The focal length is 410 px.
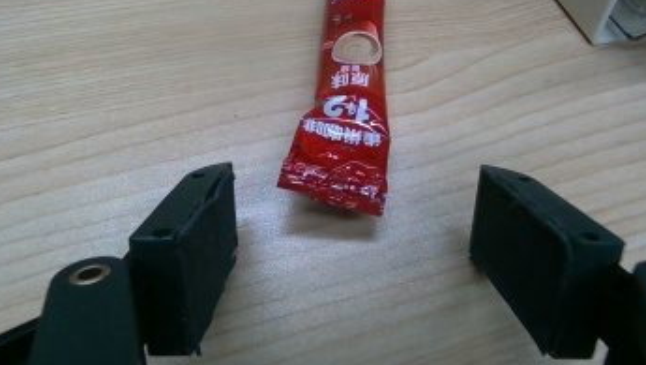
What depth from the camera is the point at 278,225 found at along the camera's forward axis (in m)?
0.11

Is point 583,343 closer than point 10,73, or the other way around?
point 583,343

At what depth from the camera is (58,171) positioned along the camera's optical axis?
0.381 feet

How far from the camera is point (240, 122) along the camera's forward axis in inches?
4.96

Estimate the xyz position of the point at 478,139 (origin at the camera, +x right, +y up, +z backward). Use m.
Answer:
(0.048, 0.013, -0.126)

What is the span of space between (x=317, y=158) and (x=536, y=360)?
0.07 meters

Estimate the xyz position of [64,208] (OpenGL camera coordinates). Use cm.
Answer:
(-7.2, -0.7, -11.1)

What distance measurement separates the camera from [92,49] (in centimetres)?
13.9

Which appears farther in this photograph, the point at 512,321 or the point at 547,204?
the point at 512,321

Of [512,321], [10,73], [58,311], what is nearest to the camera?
[58,311]

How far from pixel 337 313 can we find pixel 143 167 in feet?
0.23

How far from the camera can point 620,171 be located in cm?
12.2

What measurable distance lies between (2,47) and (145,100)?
5.9 cm

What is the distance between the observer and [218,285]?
82 mm

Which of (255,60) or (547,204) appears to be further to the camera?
(255,60)

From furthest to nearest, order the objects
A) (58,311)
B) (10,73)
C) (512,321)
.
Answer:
(10,73)
(512,321)
(58,311)

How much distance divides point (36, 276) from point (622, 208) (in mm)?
160

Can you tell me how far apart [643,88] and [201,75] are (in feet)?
0.49

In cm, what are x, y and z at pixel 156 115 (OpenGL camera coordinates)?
(-5.3, 2.1, -12.7)

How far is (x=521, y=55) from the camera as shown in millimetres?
144

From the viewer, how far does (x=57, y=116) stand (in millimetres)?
125

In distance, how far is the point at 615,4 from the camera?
14.1 cm

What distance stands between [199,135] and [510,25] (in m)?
0.12
